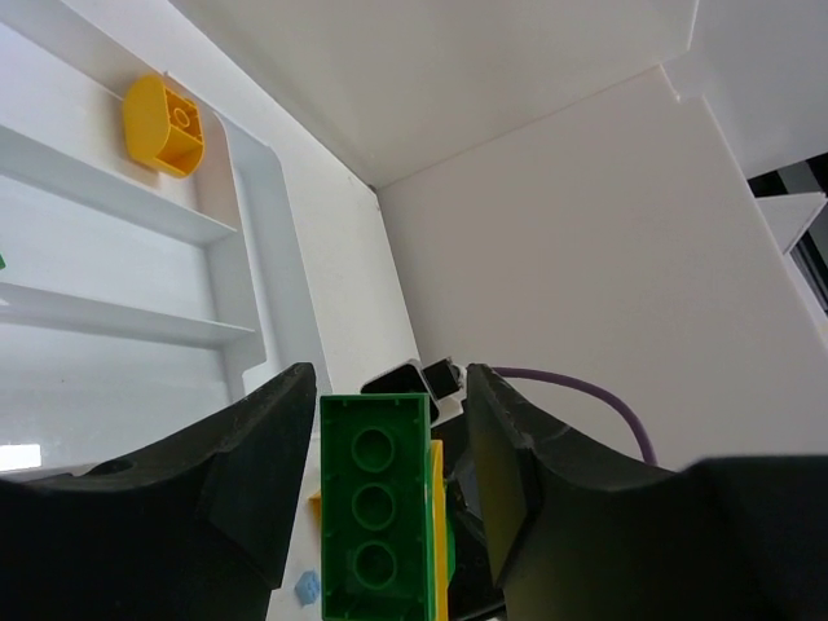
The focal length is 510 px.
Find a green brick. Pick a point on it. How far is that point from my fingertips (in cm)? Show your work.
Where the fingertips would meet: pixel (396, 372), depth ~ 14.9 cm
Green brick: pixel (378, 529), depth ~ 13.9 cm
Ahead = object depth - fingertip depth = 13.9 - 14.9 = -1.0 cm
Right of the fingertips ~ -0.5 cm
Down from the fingertips ~ 4.2 cm
Total distance = sqrt(ahead**2 + right**2 + down**2) = sqrt((-1.0)**2 + (-0.5)**2 + 4.2**2) = 4.3 cm
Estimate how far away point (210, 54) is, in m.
0.50
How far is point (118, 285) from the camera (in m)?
0.30
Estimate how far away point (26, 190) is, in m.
0.26
